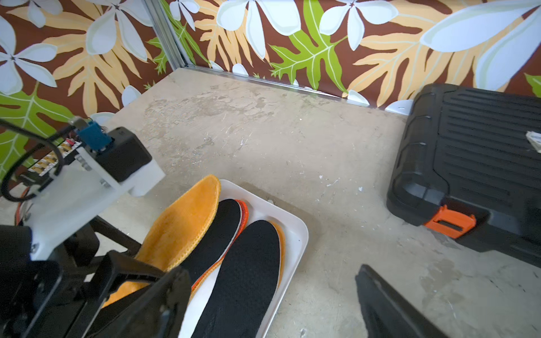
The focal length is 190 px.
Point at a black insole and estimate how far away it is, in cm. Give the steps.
Pixel: (246, 279)
Endpoints: (217, 274), (272, 297)
Size in the image = √((272 - 217)² + (297 - 274)²) = 60 px
Physical size ≈ 7.8 cm
Distance from the camera = focal length · physical size / size in the image = 190 · 7.8 / 60 = 24.7 cm
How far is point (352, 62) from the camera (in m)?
0.438
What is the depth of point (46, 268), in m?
0.120
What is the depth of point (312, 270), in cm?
27.6
